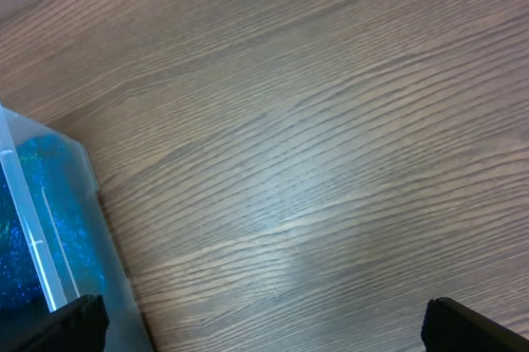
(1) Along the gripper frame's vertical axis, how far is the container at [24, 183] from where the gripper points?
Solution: 4.2 centimeters down.
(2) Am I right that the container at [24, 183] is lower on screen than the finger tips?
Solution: No.
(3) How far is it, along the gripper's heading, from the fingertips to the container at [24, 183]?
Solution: Approx. 18.5 centimeters.
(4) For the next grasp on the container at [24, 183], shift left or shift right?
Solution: Left.
